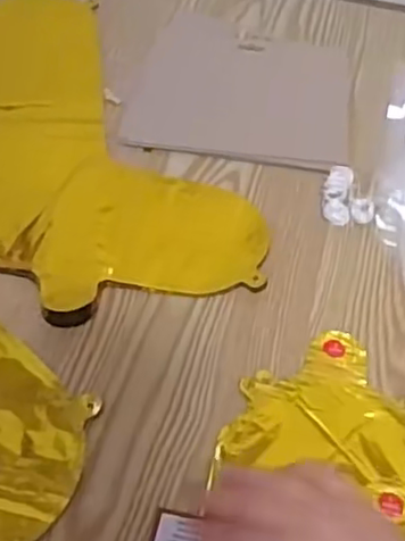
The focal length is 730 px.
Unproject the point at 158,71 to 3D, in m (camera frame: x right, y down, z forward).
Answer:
(-0.042, -0.193, 0.695)

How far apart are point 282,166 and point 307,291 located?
0.135m

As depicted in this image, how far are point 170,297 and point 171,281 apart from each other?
1.3 centimetres

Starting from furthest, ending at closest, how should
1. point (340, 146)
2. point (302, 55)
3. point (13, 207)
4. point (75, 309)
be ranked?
point (302, 55) → point (340, 146) → point (13, 207) → point (75, 309)

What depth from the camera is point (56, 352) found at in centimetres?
50.5

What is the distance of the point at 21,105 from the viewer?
659 mm

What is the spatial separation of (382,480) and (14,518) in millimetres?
221

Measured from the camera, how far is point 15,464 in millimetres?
456

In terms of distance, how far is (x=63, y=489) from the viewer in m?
0.447

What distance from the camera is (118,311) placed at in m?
0.525

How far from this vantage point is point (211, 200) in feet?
1.947

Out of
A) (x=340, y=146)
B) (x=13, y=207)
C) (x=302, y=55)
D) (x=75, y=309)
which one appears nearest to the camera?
(x=75, y=309)

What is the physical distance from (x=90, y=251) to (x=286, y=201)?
0.167 meters

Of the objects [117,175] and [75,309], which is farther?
[117,175]

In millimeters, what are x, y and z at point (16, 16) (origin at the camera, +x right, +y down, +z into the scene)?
(-190, -260, 734)

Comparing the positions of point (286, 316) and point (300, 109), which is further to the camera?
point (300, 109)

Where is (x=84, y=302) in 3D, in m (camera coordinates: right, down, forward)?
(-0.084, 0.023, 0.522)

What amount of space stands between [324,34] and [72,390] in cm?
47.3

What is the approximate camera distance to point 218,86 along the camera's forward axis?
68.6 centimetres

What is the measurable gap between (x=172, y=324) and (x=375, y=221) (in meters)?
0.190

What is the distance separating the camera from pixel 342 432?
1.542 ft

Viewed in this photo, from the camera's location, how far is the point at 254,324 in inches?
20.67

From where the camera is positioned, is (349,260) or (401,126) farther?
(401,126)
